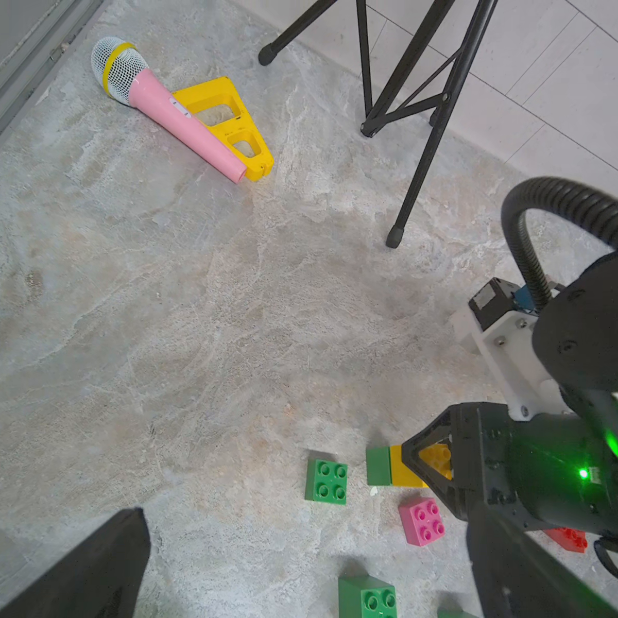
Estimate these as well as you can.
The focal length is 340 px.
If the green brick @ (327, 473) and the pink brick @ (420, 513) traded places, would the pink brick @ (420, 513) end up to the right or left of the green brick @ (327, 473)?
left
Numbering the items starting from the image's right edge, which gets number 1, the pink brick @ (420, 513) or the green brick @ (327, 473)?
the pink brick
